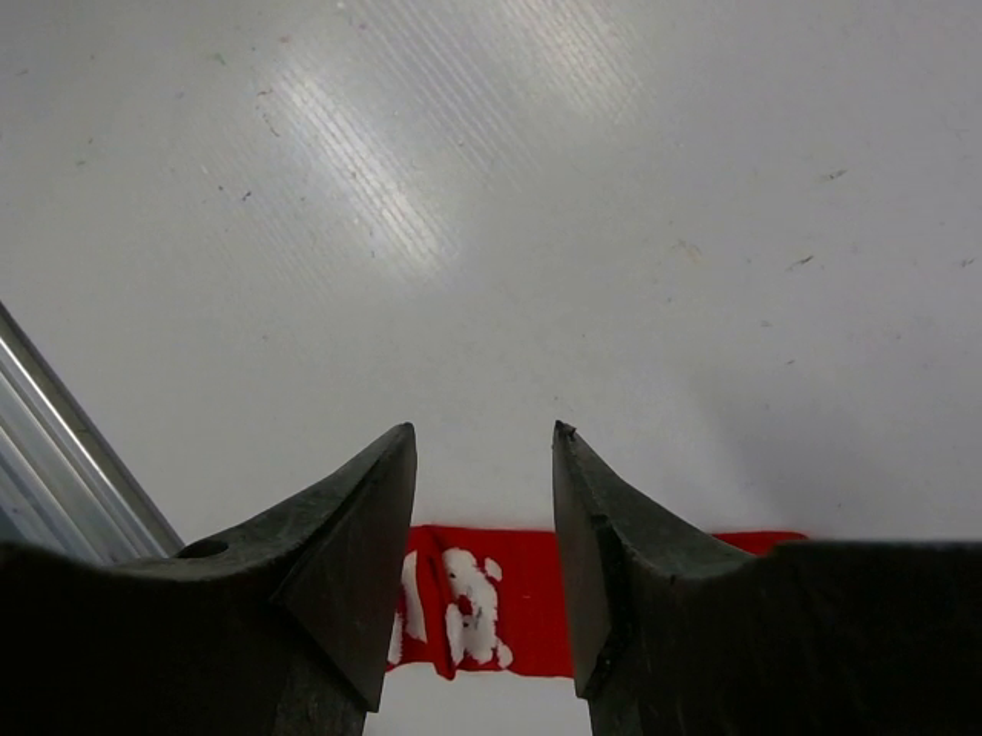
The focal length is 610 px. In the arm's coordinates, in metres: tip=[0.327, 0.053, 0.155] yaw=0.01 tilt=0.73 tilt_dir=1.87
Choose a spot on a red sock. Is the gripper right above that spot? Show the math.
Red sock: at (476, 606)
Going straight down, the gripper lands at: (570, 349)
Offset right in the image ≈ -0.045 m
Offset up in the image ≈ -0.138 m
Image right, in the arm's axes = (cos(yaw), sin(yaw)) = (cos(0.01), sin(0.01)) = (1.000, 0.010)
Image up, in the arm's axes = (-sin(yaw), cos(yaw)) = (-0.010, 1.000)
Move = offset right * image right + offset up * image up = -0.045 * (1.000, 0.010) + (-0.138) * (-0.010, 1.000) = (-0.044, -0.138) m
Goal = tip + move = (0.327, 0.053) + (-0.044, -0.138) = (0.283, -0.085) m
Distance to move = sqrt((-0.044)^2 + (-0.138)^2) = 0.145 m
Lined up (within 0.02 m)? 0.145 >= 0.02, so no
